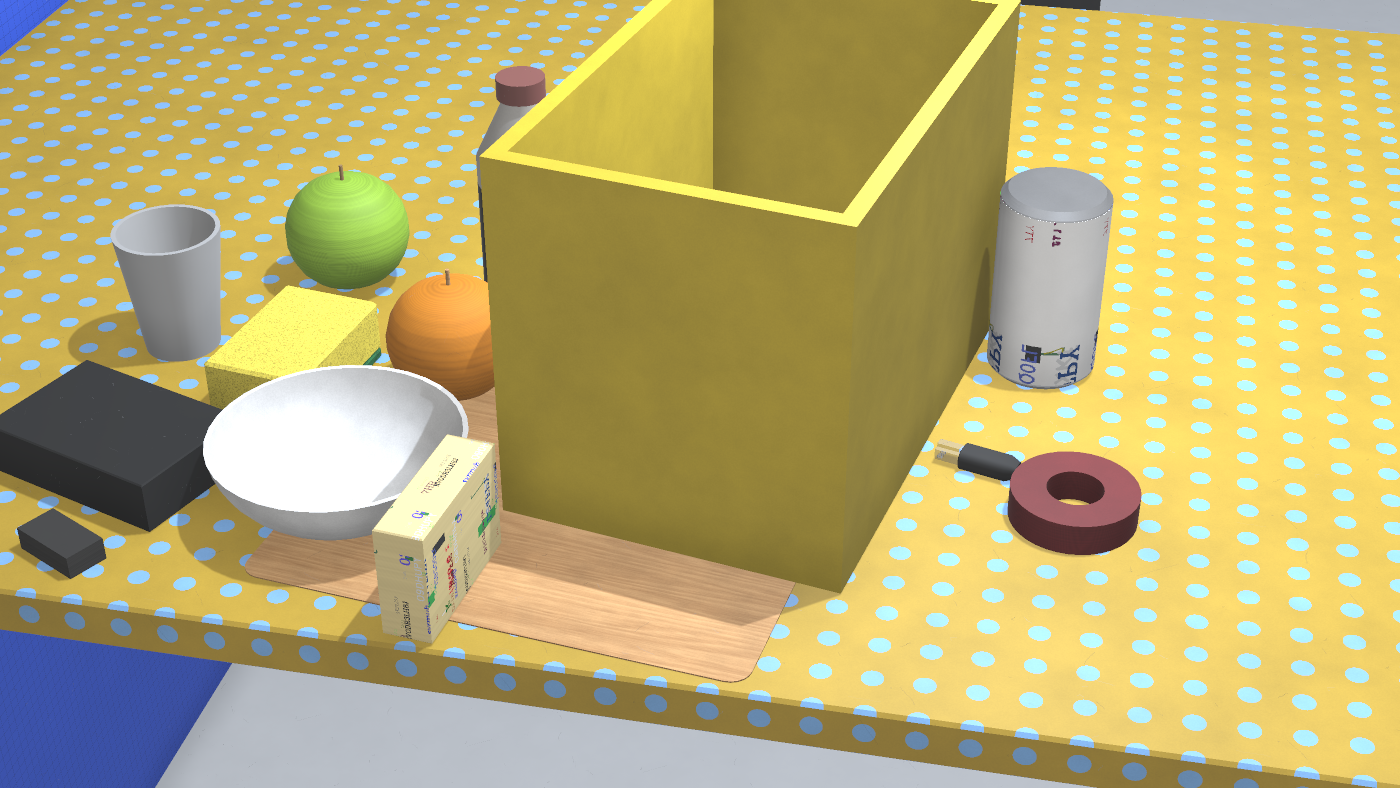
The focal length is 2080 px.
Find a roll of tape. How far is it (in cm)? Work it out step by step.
Location: (1071, 521)
Endpoints: (1009, 493), (1138, 512)
Span in the image = sqrt((1138 - 1009)^2 + (512 - 493)^2) = 130 px
Physical span ≈ 7.0 cm
Depth = focal length * physical span / span in the image = 2080 * 7.0 / 130 = 112.0 cm
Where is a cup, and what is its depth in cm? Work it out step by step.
Location: (173, 279)
Endpoints: (164, 205), (168, 360)
Span in the image = sqrt((168 - 164)^2 + (360 - 205)^2) = 155 px
Physical span ≈ 9.7 cm
Depth = focal length * physical span / span in the image = 2080 * 9.7 / 155 = 130.2 cm
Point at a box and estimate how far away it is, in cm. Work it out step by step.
Location: (437, 538)
Endpoints: (381, 617), (494, 452)
Span in the image = sqrt((494 - 381)^2 + (617 - 452)^2) = 200 px
Physical span ≈ 10.6 cm
Depth = focal length * physical span / span in the image = 2080 * 10.6 / 200 = 110.2 cm
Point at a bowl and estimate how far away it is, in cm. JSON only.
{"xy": [328, 447], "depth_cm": 120.4}
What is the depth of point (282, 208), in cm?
147.2
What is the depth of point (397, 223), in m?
1.349
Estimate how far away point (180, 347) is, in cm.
129.4
